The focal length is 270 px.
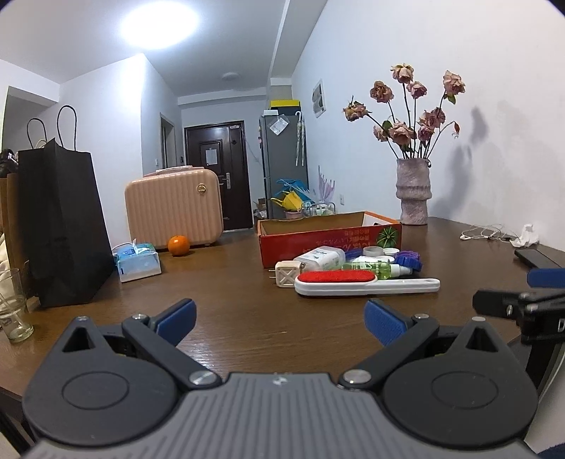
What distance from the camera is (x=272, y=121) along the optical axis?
125.85 inches

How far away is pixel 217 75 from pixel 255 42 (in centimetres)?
115.1

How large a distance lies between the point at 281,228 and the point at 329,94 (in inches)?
74.99

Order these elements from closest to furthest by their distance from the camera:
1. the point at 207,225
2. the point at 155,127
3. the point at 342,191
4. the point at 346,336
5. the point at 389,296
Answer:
the point at 346,336 < the point at 389,296 < the point at 207,225 < the point at 342,191 < the point at 155,127

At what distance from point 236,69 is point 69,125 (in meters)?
2.58

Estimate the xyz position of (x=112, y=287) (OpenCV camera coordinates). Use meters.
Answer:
(-0.372, 0.116, 0.490)

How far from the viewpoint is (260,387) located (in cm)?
5.3

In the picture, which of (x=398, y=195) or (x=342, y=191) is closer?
(x=398, y=195)

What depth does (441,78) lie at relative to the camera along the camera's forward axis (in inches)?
31.10

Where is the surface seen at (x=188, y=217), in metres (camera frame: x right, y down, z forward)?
(-0.280, -0.053, 0.765)

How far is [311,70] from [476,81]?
2.37 meters

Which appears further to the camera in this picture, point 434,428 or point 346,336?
point 346,336

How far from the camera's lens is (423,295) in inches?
14.32

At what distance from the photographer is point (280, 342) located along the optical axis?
0.30 metres

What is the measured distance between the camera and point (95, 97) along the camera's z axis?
232.4 centimetres

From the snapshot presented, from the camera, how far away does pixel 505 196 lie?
0.62 metres

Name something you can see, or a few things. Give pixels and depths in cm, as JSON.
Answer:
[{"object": "orange", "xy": [178, 244], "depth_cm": 69.8}]

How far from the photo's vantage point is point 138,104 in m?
2.46
